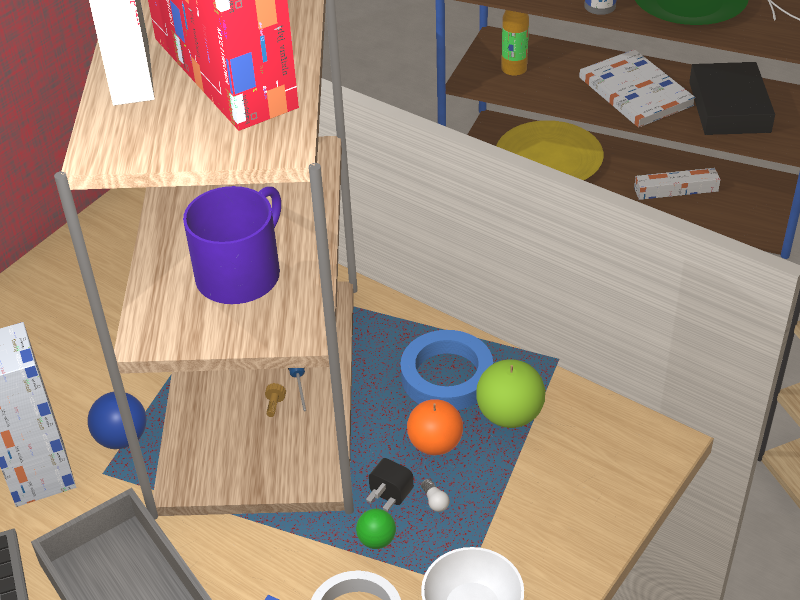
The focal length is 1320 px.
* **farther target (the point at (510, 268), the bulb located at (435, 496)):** The point at (510, 268)
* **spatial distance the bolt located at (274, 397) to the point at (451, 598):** 1.1 feet
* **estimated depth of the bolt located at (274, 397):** 5.0 feet
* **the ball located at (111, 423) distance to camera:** 4.9 feet
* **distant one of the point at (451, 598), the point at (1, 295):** The point at (1, 295)
